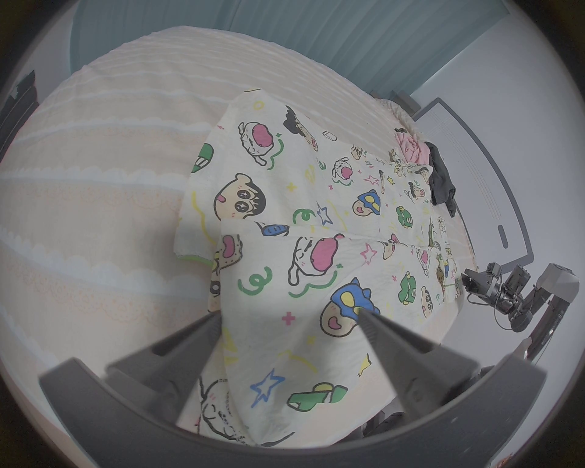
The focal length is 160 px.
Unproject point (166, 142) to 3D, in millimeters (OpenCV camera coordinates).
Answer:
(-119, -87, 113)

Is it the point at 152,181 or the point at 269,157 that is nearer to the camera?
the point at 152,181

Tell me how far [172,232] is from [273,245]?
72 mm

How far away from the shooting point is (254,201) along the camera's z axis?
127 millimetres

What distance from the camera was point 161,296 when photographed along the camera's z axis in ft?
0.251

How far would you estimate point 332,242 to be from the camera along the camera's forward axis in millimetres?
126

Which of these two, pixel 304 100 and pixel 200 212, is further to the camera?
pixel 304 100

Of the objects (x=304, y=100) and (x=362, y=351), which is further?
(x=304, y=100)

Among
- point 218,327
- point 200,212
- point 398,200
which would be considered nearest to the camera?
point 218,327

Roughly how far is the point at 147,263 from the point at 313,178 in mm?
161

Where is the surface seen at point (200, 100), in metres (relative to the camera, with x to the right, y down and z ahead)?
(-0.120, -0.175, 0.150)

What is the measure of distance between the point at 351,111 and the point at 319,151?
358 millimetres

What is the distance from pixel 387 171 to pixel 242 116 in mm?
300

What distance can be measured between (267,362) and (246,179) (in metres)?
0.141

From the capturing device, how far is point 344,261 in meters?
0.127

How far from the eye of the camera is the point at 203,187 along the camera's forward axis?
0.111m

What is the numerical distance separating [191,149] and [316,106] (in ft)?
0.956

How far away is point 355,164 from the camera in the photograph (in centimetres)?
24.1

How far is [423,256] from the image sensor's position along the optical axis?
0.213 m

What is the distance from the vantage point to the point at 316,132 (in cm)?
19.4

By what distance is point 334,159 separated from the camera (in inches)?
8.37

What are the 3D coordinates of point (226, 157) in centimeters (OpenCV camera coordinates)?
(-6.1, -7.2, 13.4)

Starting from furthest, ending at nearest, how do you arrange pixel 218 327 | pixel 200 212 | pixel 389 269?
pixel 389 269
pixel 200 212
pixel 218 327
